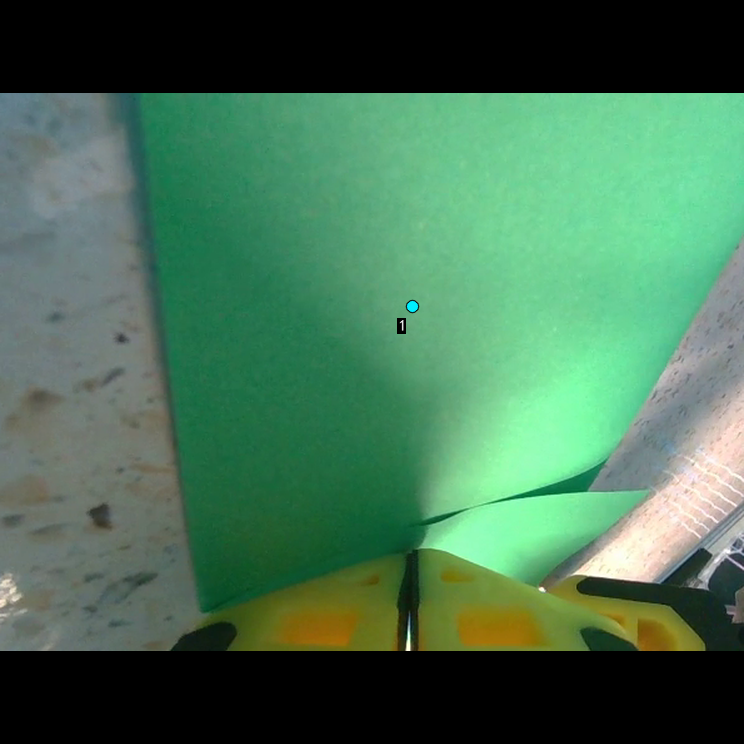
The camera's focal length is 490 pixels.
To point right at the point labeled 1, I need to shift 0 centimeters to the right and 6 centimeters up.
